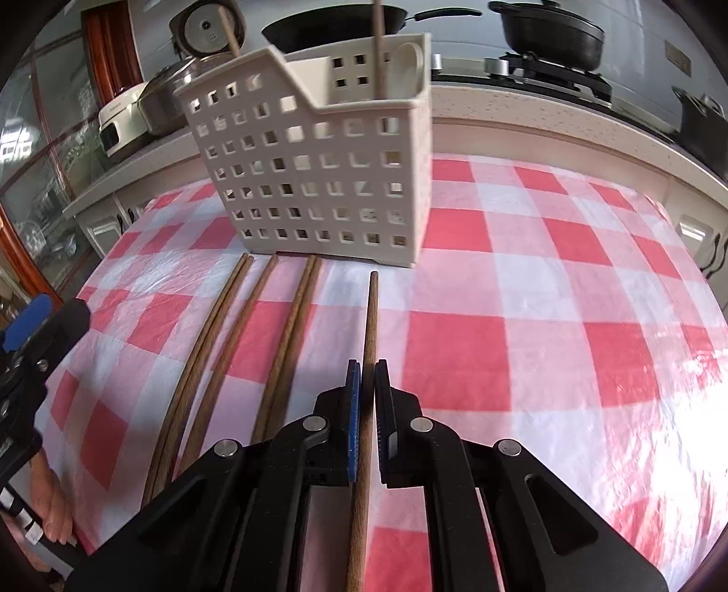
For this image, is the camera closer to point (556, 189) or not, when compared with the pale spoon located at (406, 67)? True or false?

false

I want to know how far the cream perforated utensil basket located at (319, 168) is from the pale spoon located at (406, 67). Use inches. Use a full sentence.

Going straight from the cream perforated utensil basket located at (319, 168) to the pale spoon located at (406, 67) covers 3.8 in.

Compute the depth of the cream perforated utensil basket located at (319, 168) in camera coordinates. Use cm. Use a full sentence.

The distance from the camera to the cream perforated utensil basket located at (319, 168) is 14.6 cm.

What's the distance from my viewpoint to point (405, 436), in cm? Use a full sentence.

The distance from the camera to point (405, 436) is 7.2 cm.

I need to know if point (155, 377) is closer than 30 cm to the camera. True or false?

true

